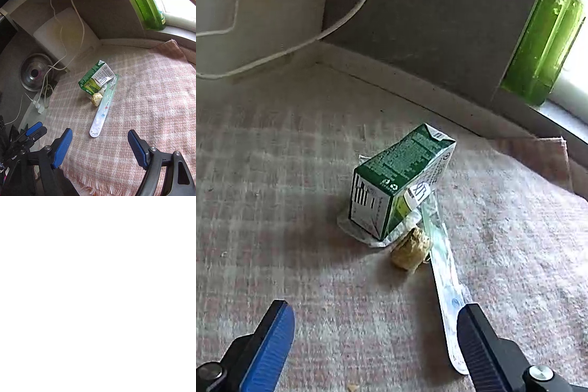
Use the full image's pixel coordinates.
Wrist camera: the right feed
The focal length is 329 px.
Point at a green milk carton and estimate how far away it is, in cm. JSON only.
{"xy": [399, 180], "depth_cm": 25.7}
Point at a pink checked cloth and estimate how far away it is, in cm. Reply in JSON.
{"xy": [214, 231], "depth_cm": 26.6}
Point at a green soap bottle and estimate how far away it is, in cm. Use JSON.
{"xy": [551, 36], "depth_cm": 40.8}
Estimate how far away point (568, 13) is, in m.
0.365
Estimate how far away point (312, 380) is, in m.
0.206
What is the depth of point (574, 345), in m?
0.254
